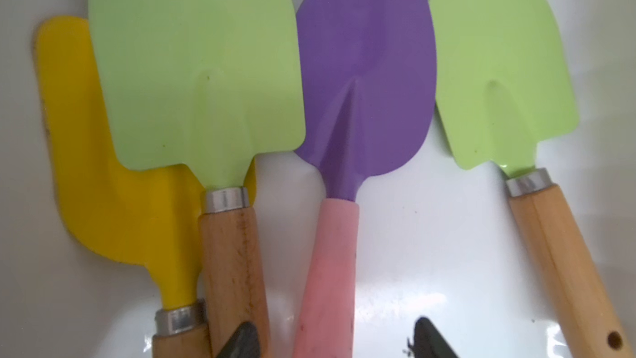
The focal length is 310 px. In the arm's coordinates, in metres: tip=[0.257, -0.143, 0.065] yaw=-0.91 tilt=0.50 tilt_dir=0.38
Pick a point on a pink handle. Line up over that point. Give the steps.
Pink handle: at (331, 282)
Where the gripper would land: (327, 301)
Error right in the image ≈ 0.001 m
Error up in the image ≈ 0.007 m
Image right, in the arm's axes = (cos(yaw), sin(yaw)) = (cos(-0.91), sin(-0.91)) = (0.614, -0.790)
Image up, in the arm's axes = (-sin(yaw), cos(yaw)) = (0.790, 0.614)
Move = error right · image right + error up · image up = 0.001 · (0.614, -0.790) + 0.007 · (0.790, 0.614) = (0.006, 0.004) m
Goal = tip + move = (0.257, -0.143) + (0.006, 0.004) = (0.263, -0.139) m
Length of the move = √(0.006² + 0.004²) = 0.007 m
Lined up to begin with (within 0.02 m)? 0.007 < 0.02, so yes
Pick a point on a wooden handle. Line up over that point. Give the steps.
Wooden handle: at (237, 273)
Where the gripper would land: (327, 301)
Error right in the image ≈ -0.034 m
Error up in the image ≈ 0.012 m
Image right, in the arm's axes = (cos(yaw), sin(yaw)) = (cos(-0.91), sin(-0.91)) = (0.614, -0.790)
Image up, in the arm's axes = (-sin(yaw), cos(yaw)) = (0.790, 0.614)
Move = error right · image right + error up · image up = -0.034 · (0.614, -0.790) + 0.012 · (0.790, 0.614) = (-0.011, 0.034) m
Goal = tip + move = (0.257, -0.143) + (-0.011, 0.034) = (0.246, -0.109) m
Length of the move = √((-0.011)² + 0.034²) = 0.036 m
Lined up to begin with (within 0.02 m)? 0.036 ≥ 0.02, so no
